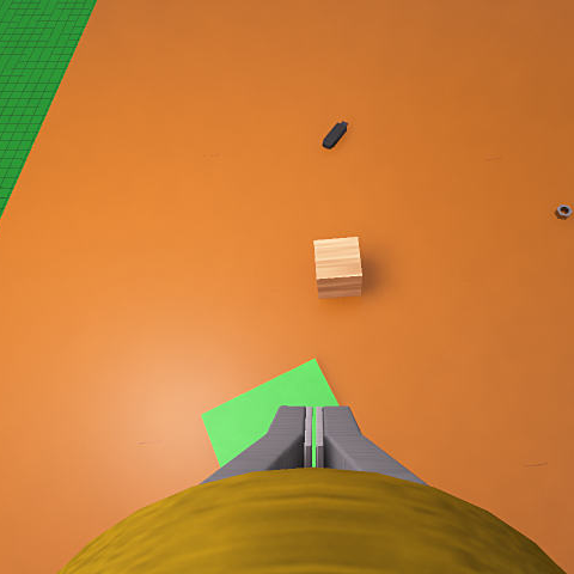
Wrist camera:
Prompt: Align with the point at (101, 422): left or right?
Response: I'm going with left.

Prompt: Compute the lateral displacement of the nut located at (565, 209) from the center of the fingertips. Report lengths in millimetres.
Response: Looks like 250 mm to the right.

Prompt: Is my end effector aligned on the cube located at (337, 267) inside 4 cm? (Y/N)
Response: Y.

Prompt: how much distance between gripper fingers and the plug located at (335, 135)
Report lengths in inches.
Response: I'd put it at 17.4 in.

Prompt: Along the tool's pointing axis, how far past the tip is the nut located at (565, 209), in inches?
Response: Something like 13.7 in.

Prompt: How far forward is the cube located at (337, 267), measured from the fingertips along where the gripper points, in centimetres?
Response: 28.1 cm more.

